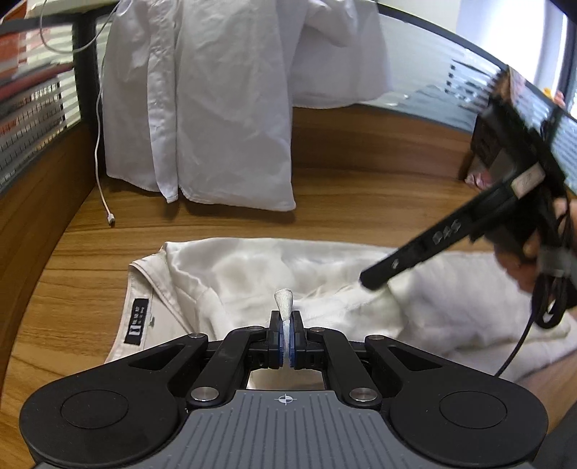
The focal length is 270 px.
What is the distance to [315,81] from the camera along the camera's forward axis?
38.1 cm

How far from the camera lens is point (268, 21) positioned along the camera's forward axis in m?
0.239

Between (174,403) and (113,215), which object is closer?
(174,403)

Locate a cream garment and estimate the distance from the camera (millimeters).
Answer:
(245, 271), 289 millimeters

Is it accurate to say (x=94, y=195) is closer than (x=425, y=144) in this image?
Yes

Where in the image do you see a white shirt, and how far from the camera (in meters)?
[216, 108], 0.302 meters

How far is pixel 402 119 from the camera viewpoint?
0.457m

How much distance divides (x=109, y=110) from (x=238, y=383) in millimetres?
468

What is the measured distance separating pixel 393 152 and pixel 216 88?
14.84 inches

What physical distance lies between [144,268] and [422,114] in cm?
58.4

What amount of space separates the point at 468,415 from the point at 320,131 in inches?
19.18

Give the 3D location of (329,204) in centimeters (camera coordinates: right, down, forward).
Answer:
(6.8, -7.0, 41.3)

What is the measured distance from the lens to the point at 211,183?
35.0 centimetres

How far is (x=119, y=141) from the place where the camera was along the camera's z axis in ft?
1.178

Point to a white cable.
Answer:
(105,201)

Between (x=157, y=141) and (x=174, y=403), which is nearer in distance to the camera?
(x=174, y=403)

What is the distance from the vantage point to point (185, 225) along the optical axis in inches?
13.49

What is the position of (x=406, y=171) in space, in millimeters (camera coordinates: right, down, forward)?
(266, -173, 538)

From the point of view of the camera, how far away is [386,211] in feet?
1.381

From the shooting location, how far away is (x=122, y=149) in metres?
0.366

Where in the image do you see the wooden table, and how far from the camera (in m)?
[360,213], 0.406 m
